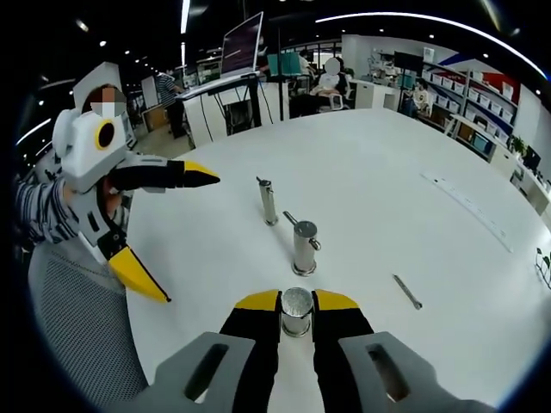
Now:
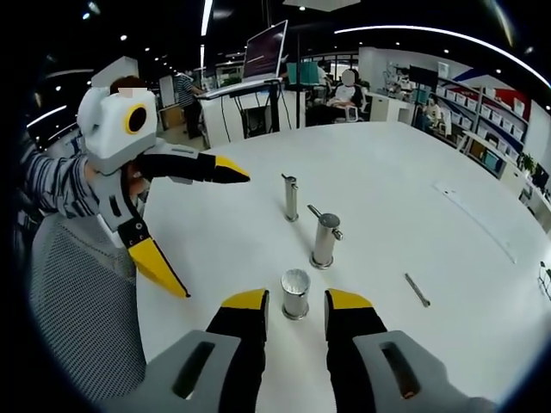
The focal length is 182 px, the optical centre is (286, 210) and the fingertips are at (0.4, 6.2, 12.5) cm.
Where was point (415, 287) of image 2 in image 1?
[405, 289]
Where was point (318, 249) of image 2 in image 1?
[299, 257]
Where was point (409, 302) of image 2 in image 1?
[399, 305]
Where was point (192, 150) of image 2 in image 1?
[161, 158]
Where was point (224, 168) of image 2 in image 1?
[193, 172]
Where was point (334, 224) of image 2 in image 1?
[311, 234]
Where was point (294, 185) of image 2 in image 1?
[269, 189]
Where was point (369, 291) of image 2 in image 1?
[356, 293]
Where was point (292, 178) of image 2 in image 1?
[266, 182]
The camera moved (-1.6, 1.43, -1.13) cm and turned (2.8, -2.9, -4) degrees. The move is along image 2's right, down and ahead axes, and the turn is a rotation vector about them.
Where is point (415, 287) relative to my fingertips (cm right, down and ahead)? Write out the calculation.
Match in image 1: (405, 289)
Lens distortion: significant, but it mostly cancels in the depth
Corrected for the turn = (405, 289) rotated by (-2.8, 2.9, 4) degrees = (415, 312)
Shift in y = 312 - 287 = 25 px
Pixels from centre = 312 - 210 = 102 px
Depth = (focal length * move down - pixels from centre * move ahead) / shift = (182 * 1.43 - 102 * (-1.13)) / 25 = (260.26 - (-115.26)) / 25 = 375.52 / 25 = 15.0 cm
Right of the camera ≈ 14.3 cm
Down from the camera ≈ 8.6 cm
From the fingertips = (right, down, depth) - fingertips = (14.3, 8.6, 15.0) - (0.4, 6.2, 12.5) = (13.9, 2.4, 2.5) cm
Would the fingertips close on that exact spot? no
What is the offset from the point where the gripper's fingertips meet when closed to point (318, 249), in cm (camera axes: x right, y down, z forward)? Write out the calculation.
Match in image 1: (299, 257)
Lens distortion: small
Corrected for the turn = (299, 257) rotated by (-2.8, 2.9, 4) degrees = (305, 268)
Shift in y = 268 - 249 = 19 px
Pixels from centre = 268 - 210 = 58 px
Depth = (focal length * move down - pixels from centre * move ahead) / shift = (182 * 1.43 - 58 * (-1.13)) / 19 = (260.26 - (-65.54)) / 19 = 325.8 / 19 = 17.1 cm
Right of the camera ≈ 3.1 cm
Down from the camera ≈ 3.9 cm
From the fingertips = (right, down, depth) - fingertips = (3.1, 3.9, 17.1) - (0.4, 6.2, 12.5) = (2.7, -2.3, 4.6) cm
Would the fingertips close on that exact spot? no
